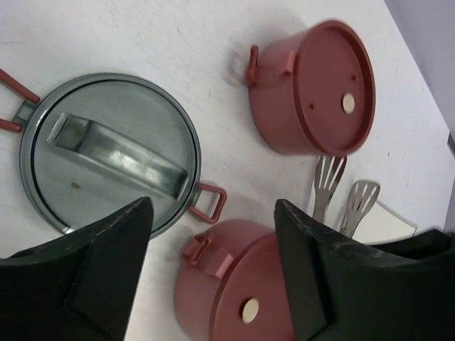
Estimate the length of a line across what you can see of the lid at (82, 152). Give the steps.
Physical size: about 14.2 cm
Edges: (20, 150), (199, 157)
Size in pixels = sqrt((199 - 20)^2 + (157 - 150)^2) = 179 px
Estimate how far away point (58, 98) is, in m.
0.209
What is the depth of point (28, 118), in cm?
19.9
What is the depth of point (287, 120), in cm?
28.4
